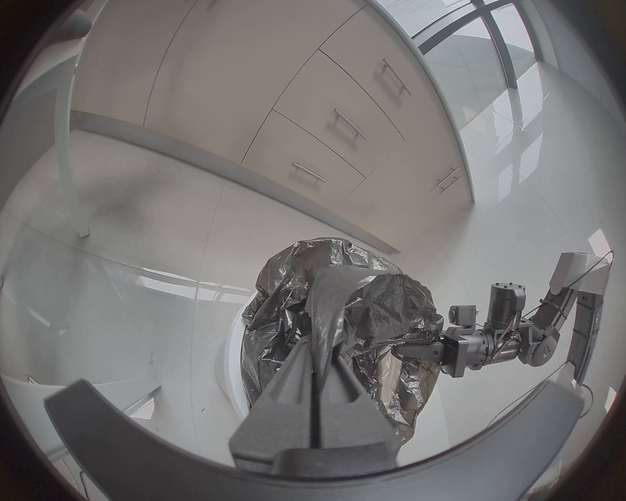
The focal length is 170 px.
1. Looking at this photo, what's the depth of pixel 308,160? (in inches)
22.6
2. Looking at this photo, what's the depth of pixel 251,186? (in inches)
26.9
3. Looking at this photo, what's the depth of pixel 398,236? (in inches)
41.9
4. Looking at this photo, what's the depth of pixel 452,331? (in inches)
7.3
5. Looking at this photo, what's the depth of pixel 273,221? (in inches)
26.0
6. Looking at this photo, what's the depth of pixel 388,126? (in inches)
19.3
